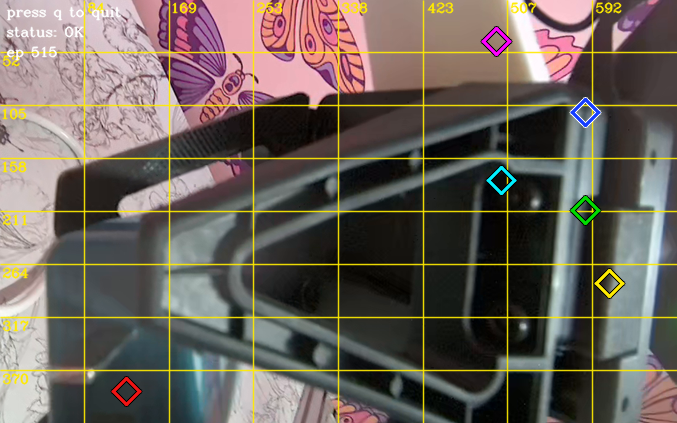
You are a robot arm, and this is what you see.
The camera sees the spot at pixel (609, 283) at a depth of 4.2 inches.
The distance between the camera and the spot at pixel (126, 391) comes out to 2.8 inches.
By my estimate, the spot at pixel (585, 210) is 4.2 inches from the camera.
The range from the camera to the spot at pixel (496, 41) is 5.1 inches.
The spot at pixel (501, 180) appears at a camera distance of 3.9 inches.
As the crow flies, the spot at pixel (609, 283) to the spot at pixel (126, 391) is 3.5 inches.
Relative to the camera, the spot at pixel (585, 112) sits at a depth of 3.9 inches.
